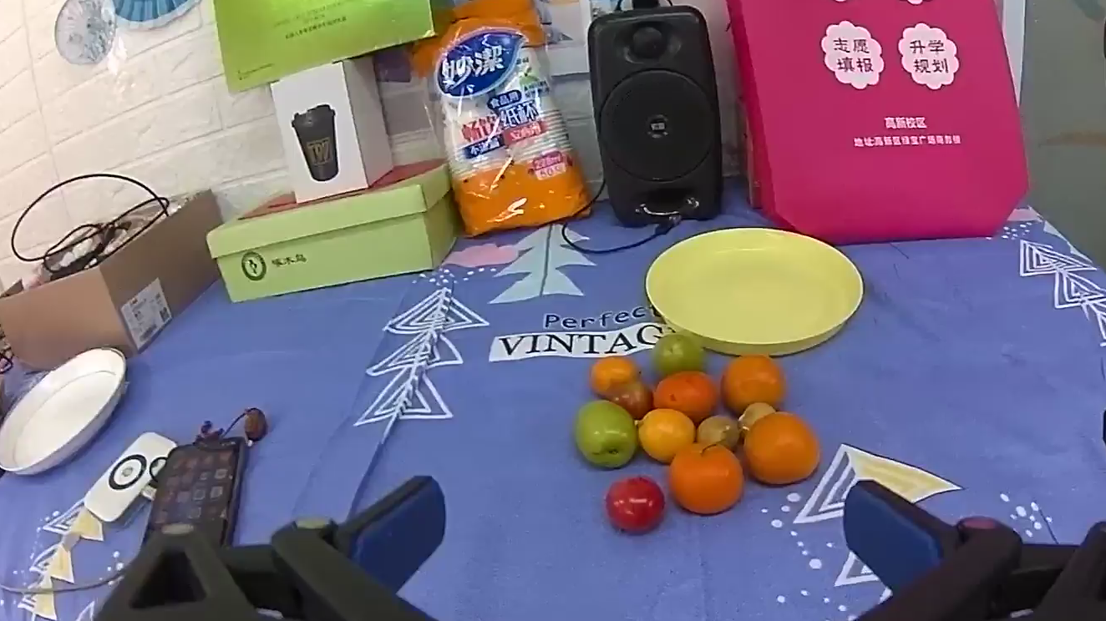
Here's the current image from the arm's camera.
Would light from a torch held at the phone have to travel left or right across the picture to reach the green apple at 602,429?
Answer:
right
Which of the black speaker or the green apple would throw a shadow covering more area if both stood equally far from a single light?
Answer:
the black speaker
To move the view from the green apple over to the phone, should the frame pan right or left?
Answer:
left
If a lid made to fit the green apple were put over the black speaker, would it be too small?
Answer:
yes
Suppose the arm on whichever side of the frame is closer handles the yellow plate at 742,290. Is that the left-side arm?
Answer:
no
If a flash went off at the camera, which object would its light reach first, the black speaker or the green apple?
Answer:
the green apple
